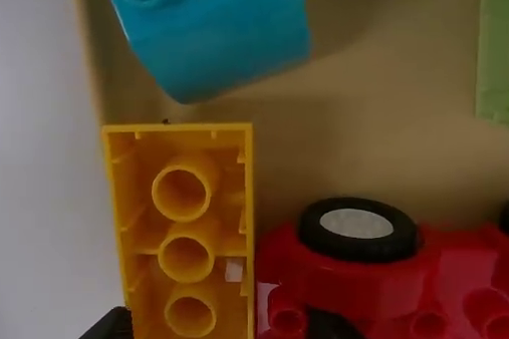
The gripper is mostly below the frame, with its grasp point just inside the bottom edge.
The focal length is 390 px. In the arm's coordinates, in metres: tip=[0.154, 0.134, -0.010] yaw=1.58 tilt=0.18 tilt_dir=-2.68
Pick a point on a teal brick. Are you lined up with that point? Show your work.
Teal brick: at (215, 15)
Going straight down, the gripper lands at: (220, 326)
Error right in the picture ≈ 0.000 m
Error up in the picture ≈ 0.069 m
Picture right, in the arm's axes = (cos(yaw), sin(yaw)) = (cos(1.58), sin(1.58)) = (-0.009, 1.000)
Picture up, in the arm's axes = (-sin(yaw), cos(yaw)) = (-1.000, -0.009)
Move = error right × picture right + error up × picture up = 0.000 × (-0.009, 1.000) + 0.069 × (-1.000, -0.009) = (-0.069, -0.001) m
Goal = tip + move = (0.154, 0.134) + (-0.069, -0.001) = (0.085, 0.133) m
Length of the move = √((-0.069)² + (-0.001)²) = 0.069 m
Lined up (within 0.02 m)? 0.069 ≥ 0.02, so no
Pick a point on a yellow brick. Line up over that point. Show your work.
Yellow brick: at (188, 192)
Going straight down, the gripper lands at: (220, 326)
Error right in the picture ≈ -0.008 m
Error up in the picture ≈ 0.033 m
Picture right, in the arm's axes = (cos(yaw), sin(yaw)) = (cos(1.58), sin(1.58)) = (-0.009, 1.000)
Picture up, in the arm's axes = (-sin(yaw), cos(yaw)) = (-1.000, -0.009)
Move = error right × picture right + error up × picture up = -0.008 × (-0.009, 1.000) + 0.033 × (-1.000, -0.009) = (-0.033, -0.008) m
Goal = tip + move = (0.154, 0.134) + (-0.033, -0.008) = (0.121, 0.126) m
Length of the move = √((-0.033)² + (-0.008)²) = 0.034 m
Lined up already (within 0.02 m)? 0.034 ≥ 0.02, so no
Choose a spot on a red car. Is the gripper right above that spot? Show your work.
Red car: at (411, 286)
Going straight down, the gripper lands at: (220, 326)
Error right in the picture ≈ 0.039 m
Error up in the picture ≈ 0.018 m
Picture right, in the arm's axes = (cos(yaw), sin(yaw)) = (cos(1.58), sin(1.58)) = (-0.009, 1.000)
Picture up, in the arm's axes = (-sin(yaw), cos(yaw)) = (-1.000, -0.009)
Move = error right × picture right + error up × picture up = 0.039 × (-0.009, 1.000) + 0.018 × (-1.000, -0.009) = (-0.018, 0.039) m
Goal = tip + move = (0.154, 0.134) + (-0.018, 0.039) = (0.136, 0.173) m
Length of the move = √((-0.018)² + 0.039²) = 0.043 m
Lined up (within 0.02 m)? 0.043 ≥ 0.02, so no
